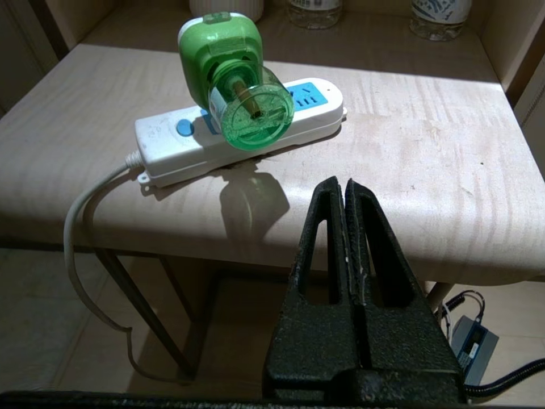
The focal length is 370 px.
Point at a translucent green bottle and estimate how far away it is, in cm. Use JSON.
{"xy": [237, 90], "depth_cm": 21.5}
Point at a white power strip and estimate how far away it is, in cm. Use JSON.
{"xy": [184, 148], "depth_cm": 26.9}
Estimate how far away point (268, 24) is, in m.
0.469
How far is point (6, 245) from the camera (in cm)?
113.1
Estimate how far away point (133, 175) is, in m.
0.293
